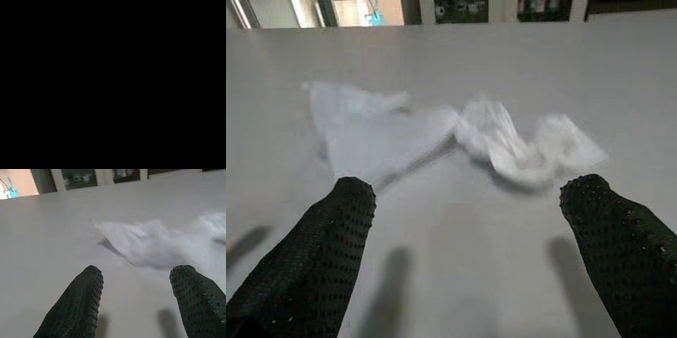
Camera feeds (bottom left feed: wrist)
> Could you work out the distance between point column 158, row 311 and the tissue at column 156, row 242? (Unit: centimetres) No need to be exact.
approximately 7cm
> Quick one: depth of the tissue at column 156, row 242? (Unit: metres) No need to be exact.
approximately 0.18m
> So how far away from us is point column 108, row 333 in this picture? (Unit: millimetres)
approximately 128mm
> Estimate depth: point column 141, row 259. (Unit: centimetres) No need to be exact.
approximately 19cm
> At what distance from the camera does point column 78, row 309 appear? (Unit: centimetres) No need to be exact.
approximately 7cm
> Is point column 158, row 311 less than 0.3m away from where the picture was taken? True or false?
true
